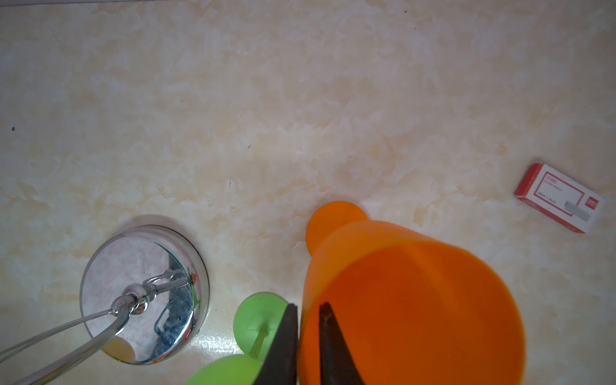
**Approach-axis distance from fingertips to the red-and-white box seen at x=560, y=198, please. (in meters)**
0.134 m

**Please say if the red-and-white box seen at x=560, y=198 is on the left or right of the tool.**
right

